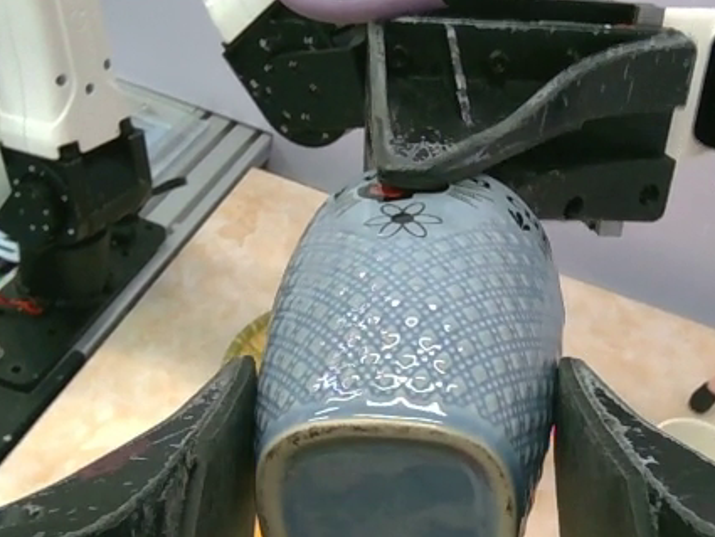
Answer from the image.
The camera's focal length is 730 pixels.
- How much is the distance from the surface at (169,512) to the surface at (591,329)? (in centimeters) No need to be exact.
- 65cm.
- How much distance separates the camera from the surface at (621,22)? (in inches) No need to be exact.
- 9in.
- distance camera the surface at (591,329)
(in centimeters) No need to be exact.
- 68cm.
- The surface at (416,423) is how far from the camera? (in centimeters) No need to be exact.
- 11cm.
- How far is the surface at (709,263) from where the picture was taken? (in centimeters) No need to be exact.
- 74cm.
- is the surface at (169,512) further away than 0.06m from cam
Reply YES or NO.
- YES.
